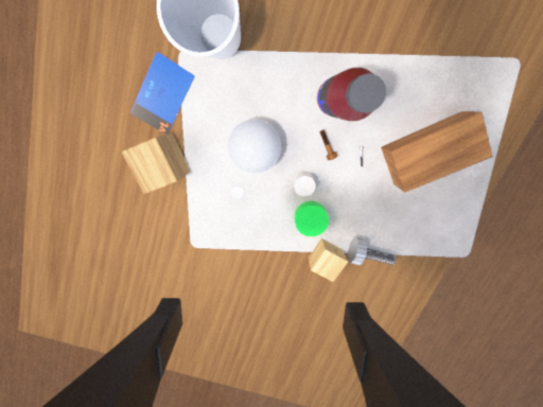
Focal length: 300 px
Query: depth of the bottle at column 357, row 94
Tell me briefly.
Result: It's roughly 0.244m from the lens.
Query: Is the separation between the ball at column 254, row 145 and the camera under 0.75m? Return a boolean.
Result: True
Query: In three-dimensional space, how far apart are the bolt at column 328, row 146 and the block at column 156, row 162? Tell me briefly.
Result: 0.215m or so.
